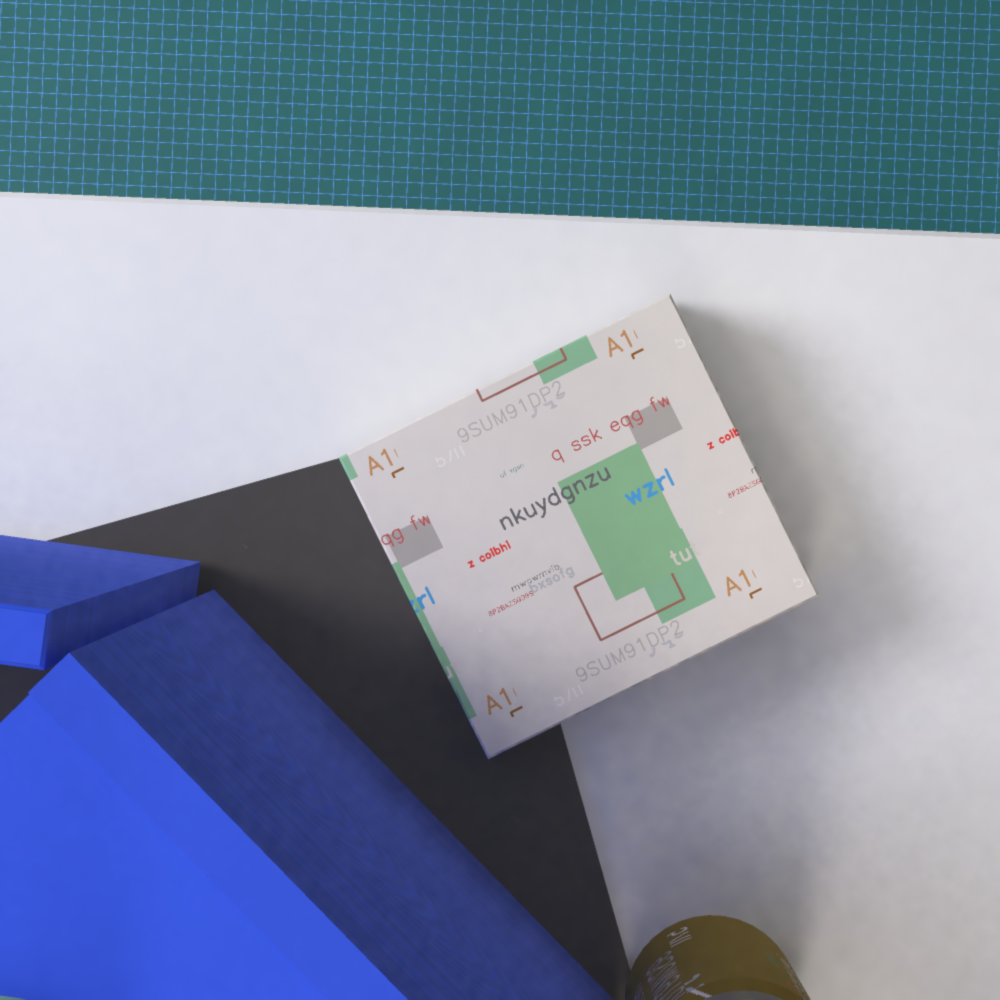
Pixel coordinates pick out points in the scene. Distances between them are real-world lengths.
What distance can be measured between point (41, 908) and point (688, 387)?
12.71 inches

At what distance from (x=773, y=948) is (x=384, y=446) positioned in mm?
214

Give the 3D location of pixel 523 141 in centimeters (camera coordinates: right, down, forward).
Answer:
(1.7, -25.6, 164.9)

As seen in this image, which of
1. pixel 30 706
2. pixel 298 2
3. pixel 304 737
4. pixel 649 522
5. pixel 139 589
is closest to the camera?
pixel 30 706

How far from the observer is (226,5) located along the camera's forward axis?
64.85 inches

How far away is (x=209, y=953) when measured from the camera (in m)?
0.537

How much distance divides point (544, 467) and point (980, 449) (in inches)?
6.17

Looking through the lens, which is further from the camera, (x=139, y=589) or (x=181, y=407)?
(x=181, y=407)

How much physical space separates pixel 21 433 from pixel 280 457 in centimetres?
9.1

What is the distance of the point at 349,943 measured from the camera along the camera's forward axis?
1.761 feet

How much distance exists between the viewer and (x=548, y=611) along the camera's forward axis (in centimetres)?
77.9

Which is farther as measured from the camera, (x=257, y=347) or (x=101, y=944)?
(x=257, y=347)

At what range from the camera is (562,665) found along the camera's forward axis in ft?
2.556

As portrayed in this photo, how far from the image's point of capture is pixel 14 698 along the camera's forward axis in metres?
0.809

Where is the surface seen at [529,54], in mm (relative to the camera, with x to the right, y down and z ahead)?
(21, -317, 1648)

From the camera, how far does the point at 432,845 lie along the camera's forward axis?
752mm

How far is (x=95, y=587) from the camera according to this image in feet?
2.049
